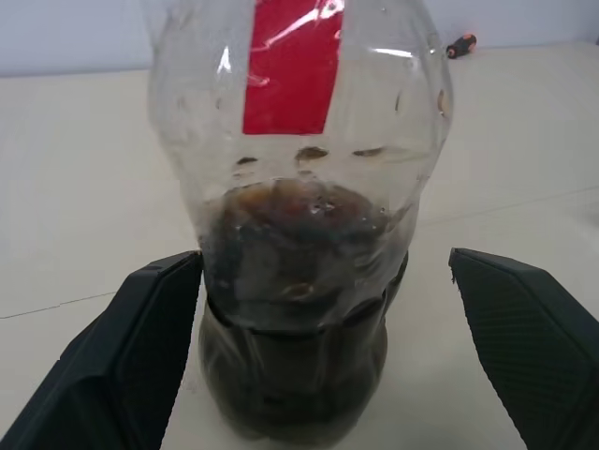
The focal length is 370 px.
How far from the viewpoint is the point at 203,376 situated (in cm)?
11.6

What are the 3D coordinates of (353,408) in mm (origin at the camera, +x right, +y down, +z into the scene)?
(16, 52, 106)

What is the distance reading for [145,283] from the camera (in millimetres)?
73

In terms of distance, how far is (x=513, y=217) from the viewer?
217mm

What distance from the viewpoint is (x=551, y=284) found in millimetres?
72

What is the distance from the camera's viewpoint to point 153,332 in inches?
2.72

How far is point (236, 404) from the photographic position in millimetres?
102

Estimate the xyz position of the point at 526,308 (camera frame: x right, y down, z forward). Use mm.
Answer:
(44, 16, 71)

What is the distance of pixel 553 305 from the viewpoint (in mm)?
67

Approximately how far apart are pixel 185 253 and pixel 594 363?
8.5 centimetres

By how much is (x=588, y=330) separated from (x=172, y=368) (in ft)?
0.258

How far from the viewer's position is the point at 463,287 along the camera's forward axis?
96mm

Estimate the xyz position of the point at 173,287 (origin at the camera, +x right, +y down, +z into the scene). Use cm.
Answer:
(-2.7, 1.3, 8.0)

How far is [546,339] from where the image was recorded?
0.065 m

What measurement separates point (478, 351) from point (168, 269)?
2.95 inches

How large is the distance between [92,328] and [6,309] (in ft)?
0.432
